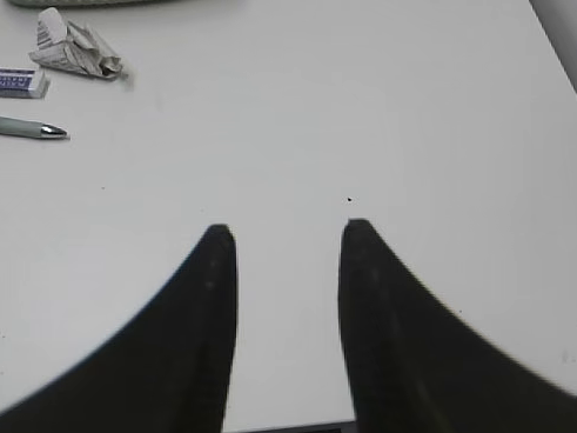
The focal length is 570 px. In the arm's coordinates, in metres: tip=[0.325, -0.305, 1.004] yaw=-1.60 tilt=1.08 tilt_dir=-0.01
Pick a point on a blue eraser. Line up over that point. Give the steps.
Blue eraser: at (9, 81)
Spot straight below the gripper: below the image
Offset right in the image ≈ -0.209 m
Offset up in the image ≈ 0.253 m
Image right, in the arm's axes = (cos(yaw), sin(yaw)) = (cos(-1.60), sin(-1.60)) = (-0.029, -1.000)
Image up, in the arm's axes = (-sin(yaw), cos(yaw)) = (1.000, -0.029)
Move = offset right × image right + offset up × image up = -0.209 × (-0.029, -1.000) + 0.253 × (1.000, -0.029) = (0.259, 0.202) m
Target = tip + move = (0.325, -0.305) + (0.259, 0.202) = (0.584, -0.103) m
Distance to move = √(0.259² + 0.202²) = 0.328 m
Lined up before the move (within 0.02 m)? 0.328 ≥ 0.02, so no
